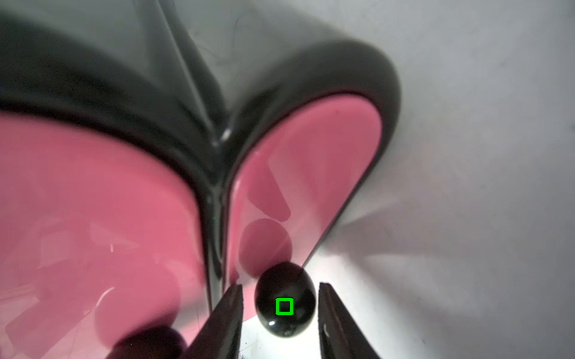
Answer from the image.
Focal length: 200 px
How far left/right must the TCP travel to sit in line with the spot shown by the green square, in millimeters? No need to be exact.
1 mm to the right.
